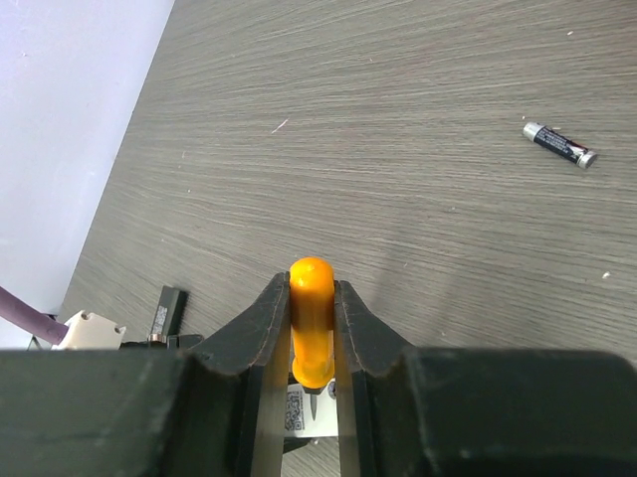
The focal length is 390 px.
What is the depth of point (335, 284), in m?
0.13
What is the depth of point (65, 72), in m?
0.65
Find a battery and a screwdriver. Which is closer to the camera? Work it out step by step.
Battery: at (533, 131), depth ≈ 22.6 cm
Screwdriver: at (311, 273), depth ≈ 12.5 cm
Comparison: 12.5 < 22.6
Closer: screwdriver
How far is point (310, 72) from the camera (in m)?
0.39
